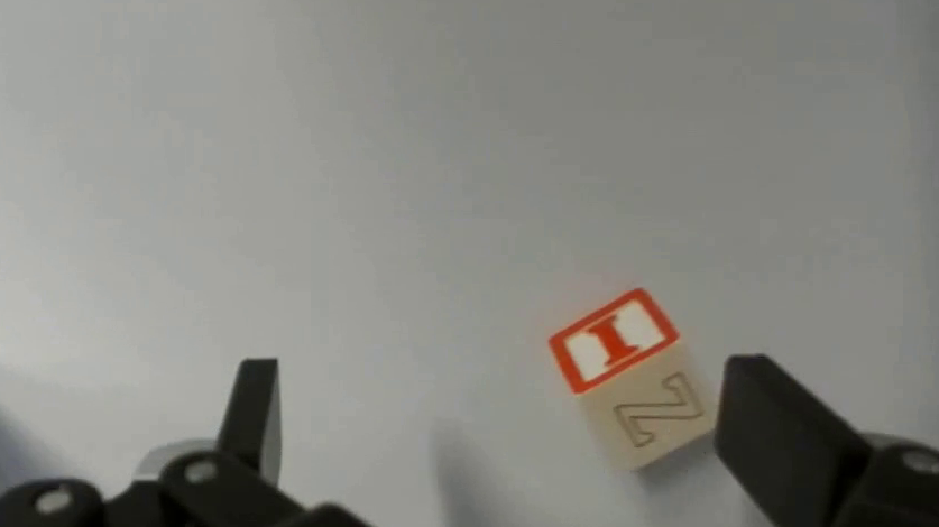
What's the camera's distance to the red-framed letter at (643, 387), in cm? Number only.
21.2

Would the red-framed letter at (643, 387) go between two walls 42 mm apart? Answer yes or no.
yes

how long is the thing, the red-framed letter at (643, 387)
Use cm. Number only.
4.3

